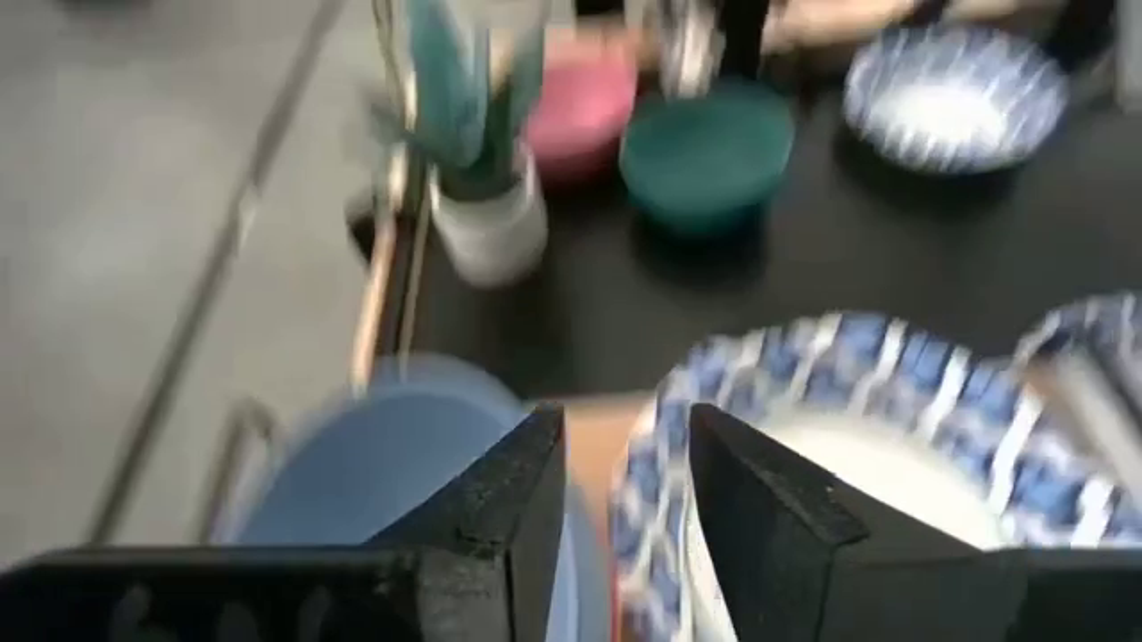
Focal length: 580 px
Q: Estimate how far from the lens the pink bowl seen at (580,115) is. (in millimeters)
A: About 622 mm.
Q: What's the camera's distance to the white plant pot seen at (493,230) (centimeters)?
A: About 50.7 cm.
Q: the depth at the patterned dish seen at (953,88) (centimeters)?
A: About 59.5 cm.
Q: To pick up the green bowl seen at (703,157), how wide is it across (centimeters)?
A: About 15.0 cm.
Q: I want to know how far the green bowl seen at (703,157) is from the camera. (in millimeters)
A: About 563 mm.
